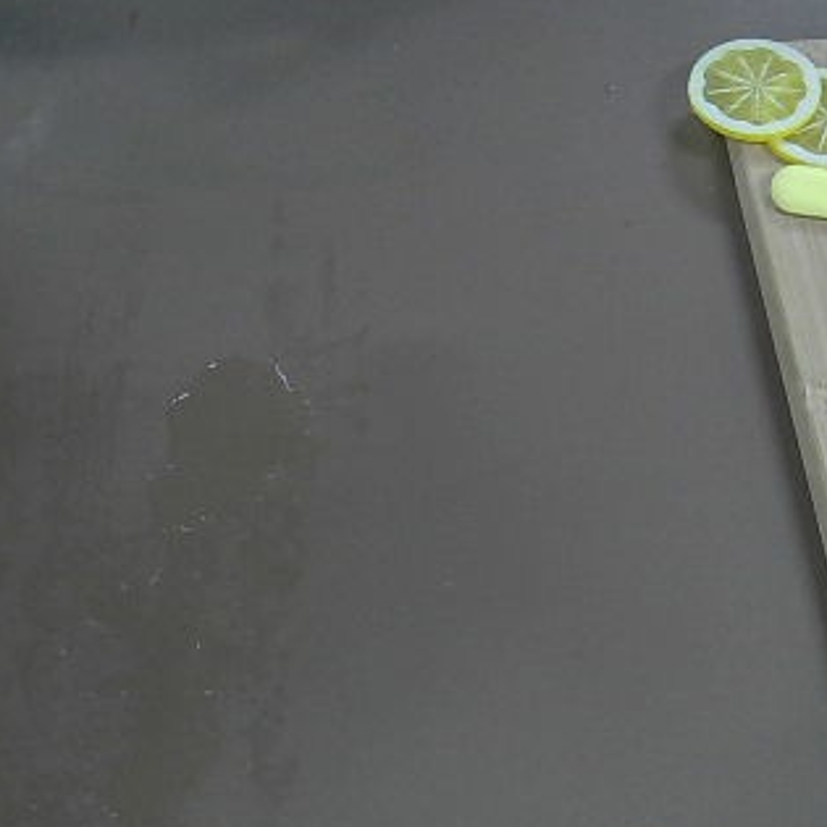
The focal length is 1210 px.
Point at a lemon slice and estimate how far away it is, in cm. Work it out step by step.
Location: (757, 87)
Endpoints: (689, 90), (820, 90)
Apparent size = 820 - 689 = 131 px
Actual size ≈ 5.8 cm
Depth = focal length · actual size / apparent size = 1210 · 5.8 / 131 = 53.6 cm
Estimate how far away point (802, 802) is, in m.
0.435
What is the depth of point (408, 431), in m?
0.487
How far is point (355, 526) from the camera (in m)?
0.470
